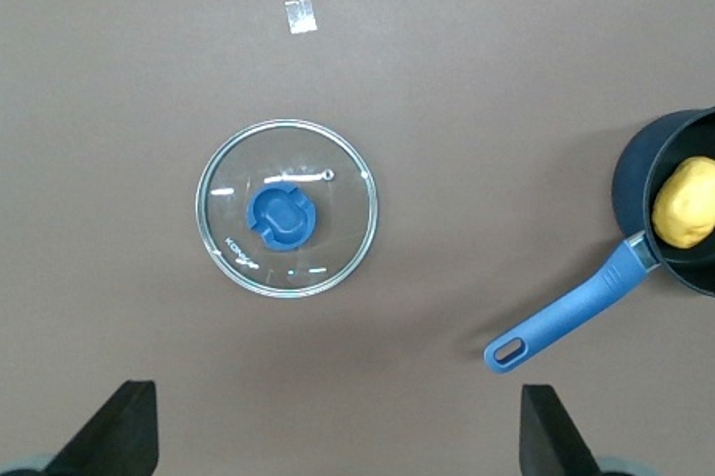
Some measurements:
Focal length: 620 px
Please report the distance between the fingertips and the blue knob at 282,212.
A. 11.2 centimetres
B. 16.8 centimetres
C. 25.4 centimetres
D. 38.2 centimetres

D

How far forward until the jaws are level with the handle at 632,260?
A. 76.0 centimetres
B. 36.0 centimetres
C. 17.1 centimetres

B

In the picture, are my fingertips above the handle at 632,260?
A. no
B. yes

A

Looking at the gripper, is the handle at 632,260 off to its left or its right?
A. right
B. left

A

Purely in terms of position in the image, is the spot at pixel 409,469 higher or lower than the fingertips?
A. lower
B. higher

A

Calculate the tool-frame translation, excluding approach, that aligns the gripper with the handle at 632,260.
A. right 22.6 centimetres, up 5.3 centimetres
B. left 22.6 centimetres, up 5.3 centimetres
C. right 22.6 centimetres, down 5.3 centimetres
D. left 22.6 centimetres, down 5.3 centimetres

C

